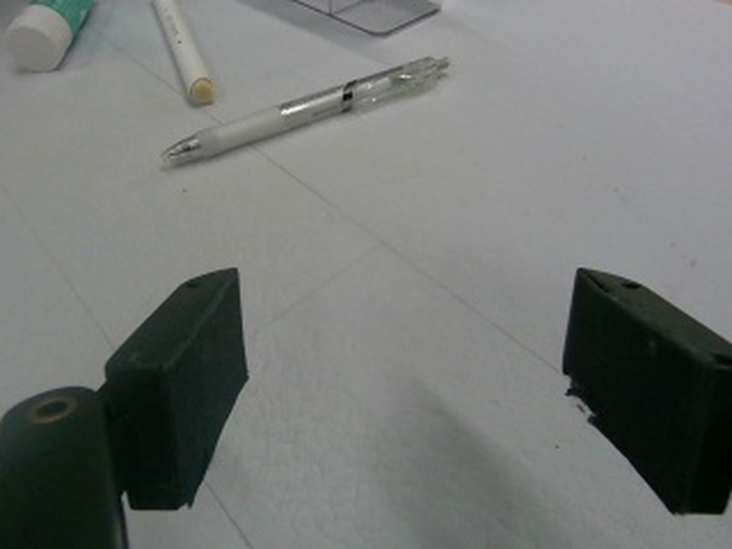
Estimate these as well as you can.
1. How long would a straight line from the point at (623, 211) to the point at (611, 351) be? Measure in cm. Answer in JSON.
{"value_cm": 12.5}
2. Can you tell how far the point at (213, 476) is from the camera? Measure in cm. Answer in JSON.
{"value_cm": 12.9}
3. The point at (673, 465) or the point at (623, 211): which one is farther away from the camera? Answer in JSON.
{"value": "point at (623, 211)"}
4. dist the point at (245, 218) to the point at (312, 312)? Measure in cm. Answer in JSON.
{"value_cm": 5.3}
